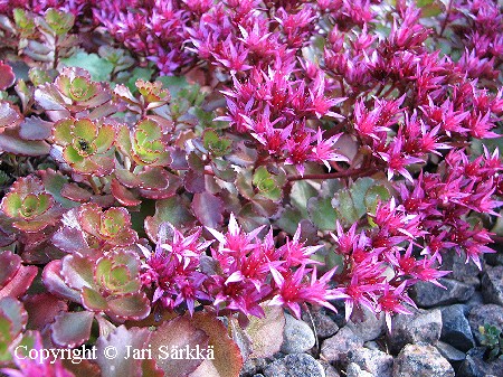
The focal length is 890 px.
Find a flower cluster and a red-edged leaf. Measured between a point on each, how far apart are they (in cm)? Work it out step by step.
Flower cluster: at (235, 272), depth ≈ 26.7 cm
Red-edged leaf: at (43, 309), depth ≈ 27.9 cm
Difference across the image ≈ 6.2 cm
Depth difference = 27.9 − 26.7 = 1.2 cm
Straight-line distance = √(difference across the image² + depth difference²) = √(6.2² + 1.2²) = 6.3 cm
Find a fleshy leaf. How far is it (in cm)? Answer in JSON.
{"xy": [178, 341], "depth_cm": 27.7}
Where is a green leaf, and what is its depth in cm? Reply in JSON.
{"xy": [358, 199], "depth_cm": 33.9}
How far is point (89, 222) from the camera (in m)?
0.29
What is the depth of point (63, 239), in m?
0.28
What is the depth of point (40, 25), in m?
0.38
